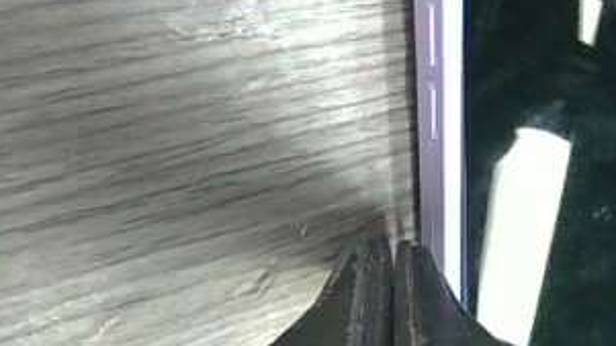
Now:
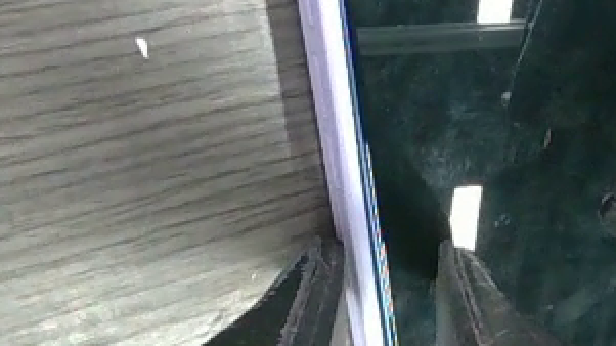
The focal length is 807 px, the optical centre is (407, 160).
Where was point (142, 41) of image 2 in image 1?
out of view
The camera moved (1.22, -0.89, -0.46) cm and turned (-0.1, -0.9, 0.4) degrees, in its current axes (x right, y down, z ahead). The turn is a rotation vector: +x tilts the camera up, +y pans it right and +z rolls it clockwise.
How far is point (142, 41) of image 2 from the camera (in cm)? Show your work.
In image 1: out of view, so can't triangulate
Depth by eye ≈ 11.5 cm
